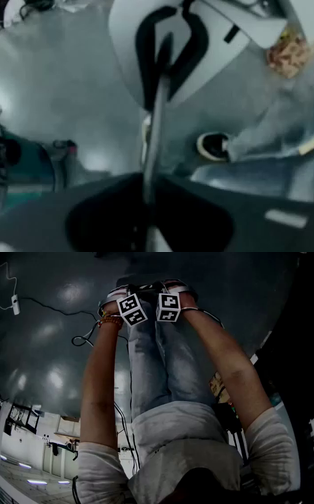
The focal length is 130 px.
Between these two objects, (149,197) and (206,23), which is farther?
(149,197)

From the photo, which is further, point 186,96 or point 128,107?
point 128,107

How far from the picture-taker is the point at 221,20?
67 mm

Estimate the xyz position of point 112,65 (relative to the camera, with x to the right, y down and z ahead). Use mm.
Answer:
(-259, -347, 698)

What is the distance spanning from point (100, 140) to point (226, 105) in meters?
0.67

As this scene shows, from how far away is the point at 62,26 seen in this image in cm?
81.9

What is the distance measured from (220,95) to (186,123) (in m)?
0.29

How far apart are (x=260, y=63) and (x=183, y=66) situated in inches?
48.26

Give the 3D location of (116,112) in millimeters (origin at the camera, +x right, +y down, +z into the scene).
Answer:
(-189, -63, 606)

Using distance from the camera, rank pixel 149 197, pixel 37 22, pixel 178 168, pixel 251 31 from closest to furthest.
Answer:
pixel 251 31
pixel 149 197
pixel 178 168
pixel 37 22

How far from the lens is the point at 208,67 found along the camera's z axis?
3.73 inches

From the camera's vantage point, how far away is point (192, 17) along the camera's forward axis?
72mm

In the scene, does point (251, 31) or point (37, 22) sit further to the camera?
point (37, 22)

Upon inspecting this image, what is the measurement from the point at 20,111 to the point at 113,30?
2.894ft

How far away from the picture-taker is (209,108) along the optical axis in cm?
68.5

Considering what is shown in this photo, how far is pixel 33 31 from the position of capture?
79.4cm

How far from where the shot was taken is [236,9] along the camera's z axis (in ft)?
0.19

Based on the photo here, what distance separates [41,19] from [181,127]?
1.79 m

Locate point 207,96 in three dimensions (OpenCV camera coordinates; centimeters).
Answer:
(28.0, -16.0, 71.2)

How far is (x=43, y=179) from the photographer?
33.5 cm

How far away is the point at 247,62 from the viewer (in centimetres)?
87.4

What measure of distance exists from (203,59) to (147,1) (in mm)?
56

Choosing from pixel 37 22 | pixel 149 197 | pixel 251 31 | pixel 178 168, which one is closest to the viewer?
pixel 251 31
